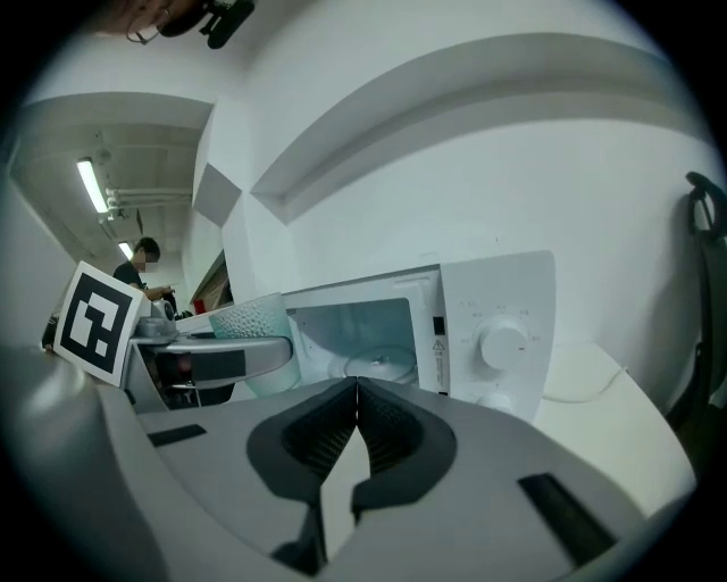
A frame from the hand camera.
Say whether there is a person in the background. Yes, a person is visible in the background on the left.
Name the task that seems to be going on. Opening or closing a microwave
Along the viewing direction, how far away is the spot at pixel <378, 275> (cm)? Return JSON. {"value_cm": 20.4}
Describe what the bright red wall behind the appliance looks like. The wall behind the appliance is white, not bright red.
